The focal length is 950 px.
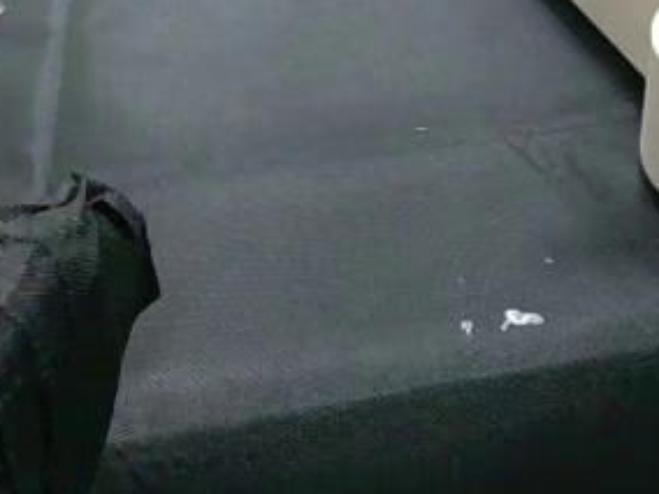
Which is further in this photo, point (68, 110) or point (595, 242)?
point (68, 110)

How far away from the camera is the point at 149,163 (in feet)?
0.73

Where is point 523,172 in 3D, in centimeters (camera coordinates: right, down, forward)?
(4.3, -1.7, 20.9)

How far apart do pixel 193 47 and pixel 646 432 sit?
0.16 m

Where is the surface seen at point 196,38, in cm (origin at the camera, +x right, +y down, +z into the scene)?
(-3.7, -5.9, 26.1)

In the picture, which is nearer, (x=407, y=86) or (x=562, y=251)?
(x=562, y=251)

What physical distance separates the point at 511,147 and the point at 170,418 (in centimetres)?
9.8

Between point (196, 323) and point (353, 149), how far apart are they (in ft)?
0.19

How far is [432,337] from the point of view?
0.18 metres

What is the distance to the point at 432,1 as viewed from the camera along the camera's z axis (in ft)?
0.87

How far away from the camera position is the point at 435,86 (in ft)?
0.77

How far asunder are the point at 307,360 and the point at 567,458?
0.05m

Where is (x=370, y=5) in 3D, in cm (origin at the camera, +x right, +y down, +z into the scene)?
(1.2, -7.0, 26.5)

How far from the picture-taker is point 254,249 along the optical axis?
0.20m

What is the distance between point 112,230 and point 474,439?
93 mm

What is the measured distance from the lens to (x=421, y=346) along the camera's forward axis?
0.18 m

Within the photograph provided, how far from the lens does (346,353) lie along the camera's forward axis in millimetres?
179

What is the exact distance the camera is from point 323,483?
16.7cm

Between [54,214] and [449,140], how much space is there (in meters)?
0.14

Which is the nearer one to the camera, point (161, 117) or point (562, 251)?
point (562, 251)

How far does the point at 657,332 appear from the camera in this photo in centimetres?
17.4
